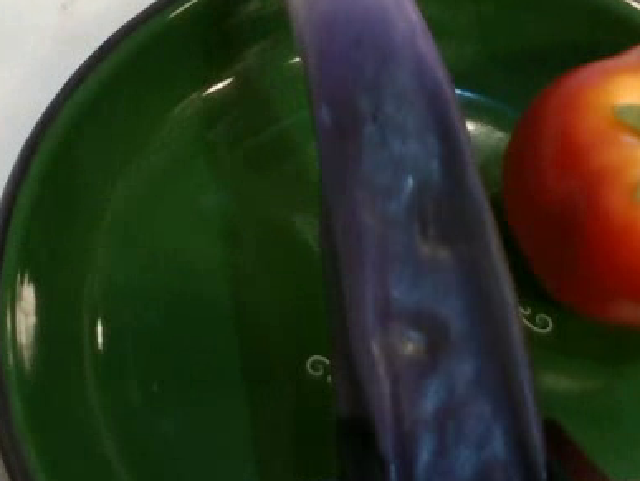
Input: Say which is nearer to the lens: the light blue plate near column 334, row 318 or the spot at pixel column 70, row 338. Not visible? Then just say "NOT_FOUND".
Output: NOT_FOUND
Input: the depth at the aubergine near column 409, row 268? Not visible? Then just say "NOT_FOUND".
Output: 17 centimetres
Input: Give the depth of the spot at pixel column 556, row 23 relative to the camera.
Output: 30 centimetres
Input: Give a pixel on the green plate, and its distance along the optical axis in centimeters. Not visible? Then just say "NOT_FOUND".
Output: column 70, row 402, 25 centimetres
